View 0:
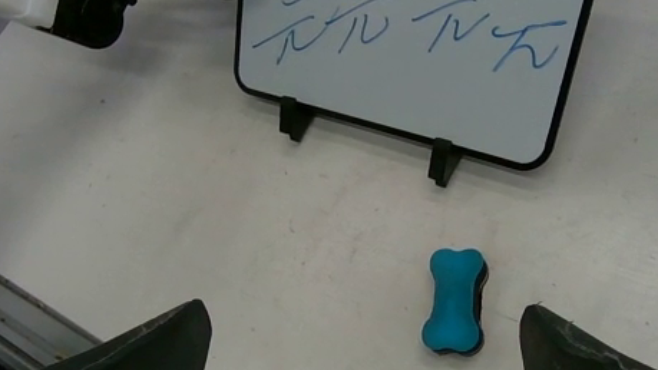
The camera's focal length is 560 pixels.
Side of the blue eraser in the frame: right.
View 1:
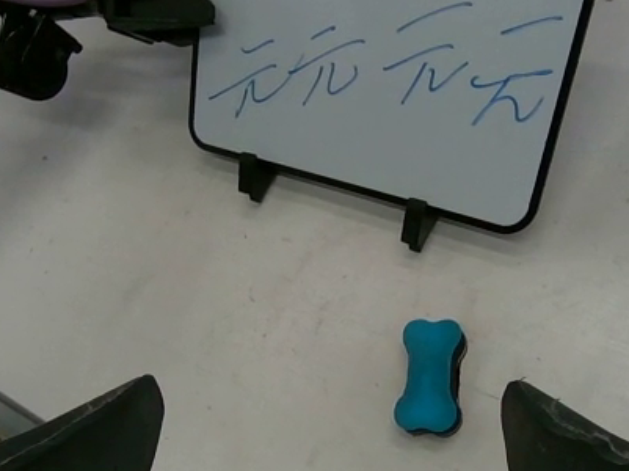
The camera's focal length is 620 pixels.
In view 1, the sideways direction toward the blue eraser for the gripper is right.
